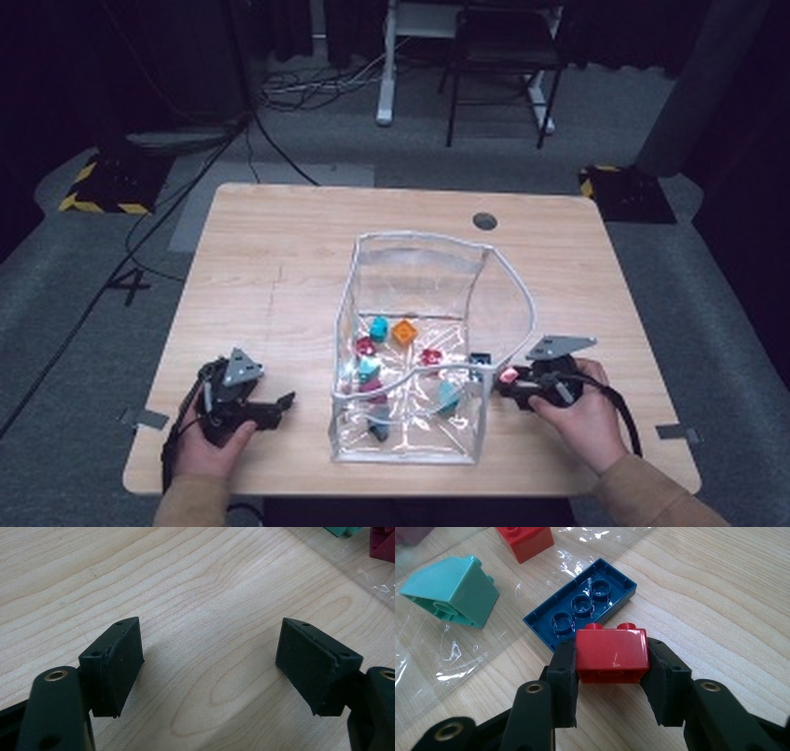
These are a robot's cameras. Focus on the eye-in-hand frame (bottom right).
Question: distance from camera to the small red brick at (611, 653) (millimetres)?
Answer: About 77 mm

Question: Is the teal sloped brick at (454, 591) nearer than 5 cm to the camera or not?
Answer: No

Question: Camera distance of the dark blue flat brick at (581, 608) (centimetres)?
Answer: About 12.4 cm

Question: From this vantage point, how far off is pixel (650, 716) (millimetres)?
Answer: About 106 mm

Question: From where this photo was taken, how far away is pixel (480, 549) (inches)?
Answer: About 6.3 in

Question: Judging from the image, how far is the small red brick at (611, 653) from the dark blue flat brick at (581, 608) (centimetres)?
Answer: About 5.4 cm

